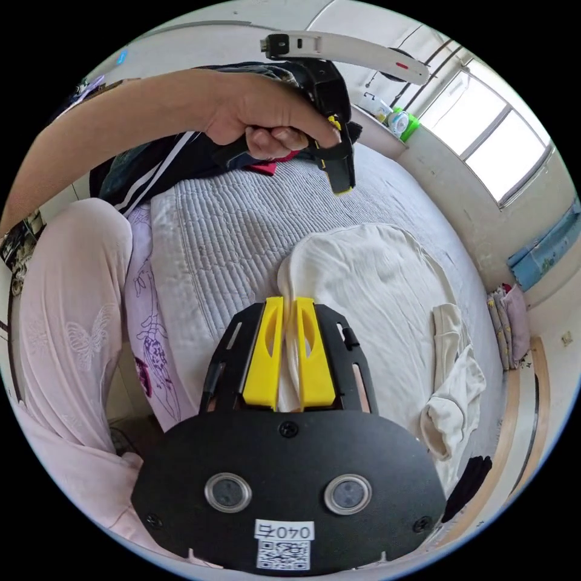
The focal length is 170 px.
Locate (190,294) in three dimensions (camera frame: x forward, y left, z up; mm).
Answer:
(145, 97, 3)

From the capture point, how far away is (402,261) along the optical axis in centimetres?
31.5

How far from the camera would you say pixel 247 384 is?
0.06 meters

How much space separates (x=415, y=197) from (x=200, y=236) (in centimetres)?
112.1

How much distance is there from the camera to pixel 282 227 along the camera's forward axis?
212mm

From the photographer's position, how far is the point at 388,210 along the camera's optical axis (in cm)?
41.4

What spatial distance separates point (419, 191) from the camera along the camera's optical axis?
35.96 inches

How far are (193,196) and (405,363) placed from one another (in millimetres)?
371

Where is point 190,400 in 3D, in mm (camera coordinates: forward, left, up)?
(112, 84, -86)

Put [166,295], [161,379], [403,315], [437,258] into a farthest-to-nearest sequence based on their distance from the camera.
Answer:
1. [437,258]
2. [403,315]
3. [166,295]
4. [161,379]

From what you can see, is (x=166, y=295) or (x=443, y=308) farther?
(x=443, y=308)

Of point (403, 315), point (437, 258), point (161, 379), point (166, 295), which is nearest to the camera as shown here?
point (161, 379)

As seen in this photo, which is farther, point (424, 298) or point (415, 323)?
point (424, 298)

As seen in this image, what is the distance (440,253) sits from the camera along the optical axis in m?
0.50

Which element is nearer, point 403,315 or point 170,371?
point 170,371

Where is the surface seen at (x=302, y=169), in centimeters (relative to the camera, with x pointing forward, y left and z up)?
(31.7, -2.3, 28.5)

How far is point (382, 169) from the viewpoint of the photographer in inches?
26.33

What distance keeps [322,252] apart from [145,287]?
20.3 cm

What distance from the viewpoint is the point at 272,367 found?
0.07 metres

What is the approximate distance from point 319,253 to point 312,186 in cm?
19.4

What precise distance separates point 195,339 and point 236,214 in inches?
6.09

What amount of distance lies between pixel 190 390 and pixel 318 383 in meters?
0.12

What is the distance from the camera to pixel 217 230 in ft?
0.58
